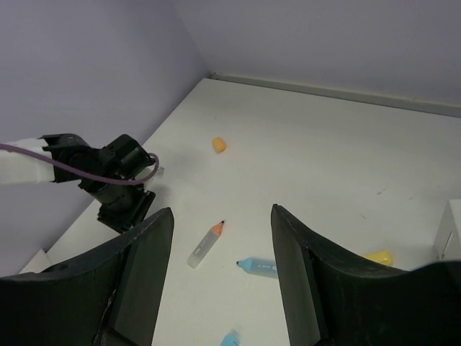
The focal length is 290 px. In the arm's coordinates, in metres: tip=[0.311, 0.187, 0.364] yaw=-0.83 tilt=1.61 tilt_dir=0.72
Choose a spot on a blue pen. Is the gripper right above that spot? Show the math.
Blue pen: pixel (253, 266)
Spot straight below the gripper: (327, 343)
Error right in the picture ≈ -0.092 m
Error up in the picture ≈ 0.120 m
Picture right, in the arm's axes = (cos(yaw), sin(yaw)) = (cos(-0.83), sin(-0.83)) = (0.675, -0.738)
Picture up, in the arm's axes = (-sin(yaw), cos(yaw)) = (0.738, 0.675)
Move = error right × picture right + error up × picture up = -0.092 × (0.675, -0.738) + 0.120 × (0.738, 0.675) = (0.026, 0.149) m
Goal = tip + move = (0.311, 0.187) + (0.026, 0.149) = (0.337, 0.336) m
Distance to move = √(0.026² + 0.149²) = 0.151 m
Lined up (within 0.02 m)? 0.151 ≥ 0.02, so no
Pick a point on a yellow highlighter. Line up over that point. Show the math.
Yellow highlighter: pixel (383, 257)
Spot straight below the gripper: (327, 343)
Error right in the picture ≈ 0.103 m
Error up in the picture ≈ 0.094 m
Picture right, in the arm's axes = (cos(yaw), sin(yaw)) = (cos(-0.83), sin(-0.83)) = (0.675, -0.738)
Picture up, in the arm's axes = (-sin(yaw), cos(yaw)) = (0.738, 0.675)
Move = error right × picture right + error up × picture up = 0.103 × (0.675, -0.738) + 0.094 × (0.738, 0.675) = (0.139, -0.013) m
Goal = tip + move = (0.311, 0.187) + (0.139, -0.013) = (0.450, 0.174) m
Distance to move = √(0.139² + (-0.013)²) = 0.140 m
Lined up already (within 0.02 m)? 0.140 ≥ 0.02, so no
